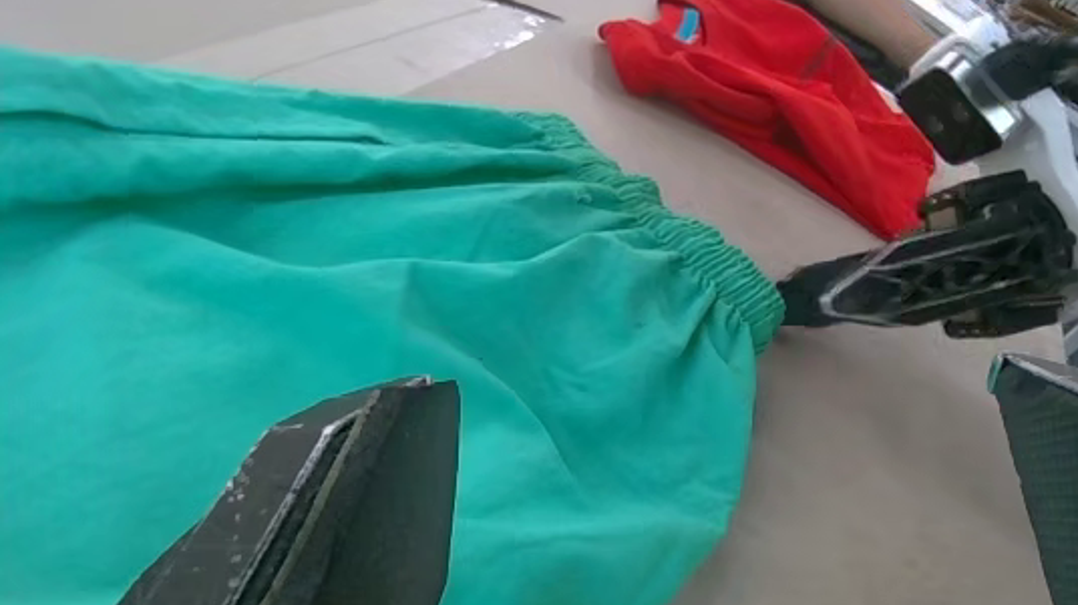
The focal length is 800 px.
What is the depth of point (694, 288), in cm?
27.8
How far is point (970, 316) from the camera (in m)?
0.296
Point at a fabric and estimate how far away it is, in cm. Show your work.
Position in the image: (873, 167)
Edge pixels: (658, 16), (929, 174)
Size in the image = sqrt((929 - 658)^2 + (174 - 16)^2) = 314 px
Actual size ≈ 20.8 cm
Distance from the camera = focal length * actual size / size in the image = 800 * 20.8 / 314 = 53.0 cm
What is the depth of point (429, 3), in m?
0.427
